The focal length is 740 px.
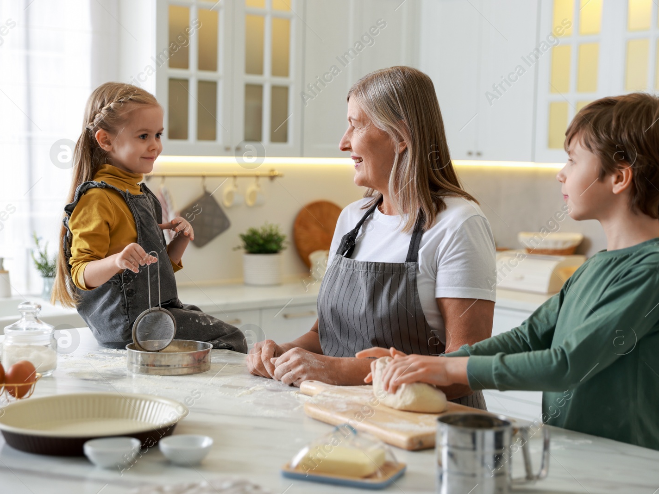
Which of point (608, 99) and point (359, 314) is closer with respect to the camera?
point (608, 99)

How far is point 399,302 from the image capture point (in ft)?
4.97

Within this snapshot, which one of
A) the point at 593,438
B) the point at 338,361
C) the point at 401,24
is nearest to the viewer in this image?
the point at 593,438

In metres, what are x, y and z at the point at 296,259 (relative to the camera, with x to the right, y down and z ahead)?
(-0.16, 0.06, 3.63)

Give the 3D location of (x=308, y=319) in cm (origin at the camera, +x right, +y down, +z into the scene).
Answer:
(-9, 31, 320)

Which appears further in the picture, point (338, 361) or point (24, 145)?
point (24, 145)

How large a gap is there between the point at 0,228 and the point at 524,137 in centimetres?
218

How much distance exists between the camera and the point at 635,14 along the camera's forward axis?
111 inches

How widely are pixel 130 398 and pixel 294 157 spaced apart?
226 cm

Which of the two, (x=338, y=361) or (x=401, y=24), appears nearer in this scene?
(x=338, y=361)

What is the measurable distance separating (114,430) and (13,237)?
2198 millimetres

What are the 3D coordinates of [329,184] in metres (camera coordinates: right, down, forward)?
(0.00, -0.32, 3.74)

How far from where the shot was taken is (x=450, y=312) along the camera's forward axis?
1.48m

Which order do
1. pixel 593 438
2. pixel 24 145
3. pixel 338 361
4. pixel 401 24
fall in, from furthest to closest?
pixel 401 24 > pixel 24 145 > pixel 338 361 > pixel 593 438

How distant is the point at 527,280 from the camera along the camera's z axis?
3.13 metres

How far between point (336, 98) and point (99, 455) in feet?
8.62

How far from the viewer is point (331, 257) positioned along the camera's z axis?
176 centimetres

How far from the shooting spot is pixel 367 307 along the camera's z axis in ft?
5.07

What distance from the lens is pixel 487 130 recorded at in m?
3.29

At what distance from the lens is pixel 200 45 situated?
295cm

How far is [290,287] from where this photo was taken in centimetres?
336

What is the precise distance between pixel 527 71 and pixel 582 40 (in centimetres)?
26

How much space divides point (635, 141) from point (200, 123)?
6.98 ft
